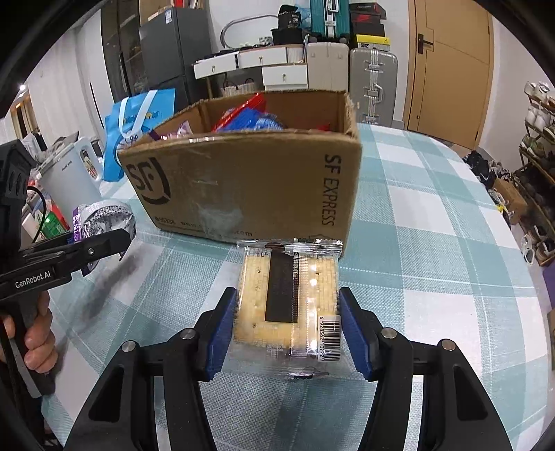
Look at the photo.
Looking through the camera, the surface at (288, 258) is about 137 mm away.
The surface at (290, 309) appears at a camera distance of 117 mm.
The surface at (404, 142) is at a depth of 363 mm.
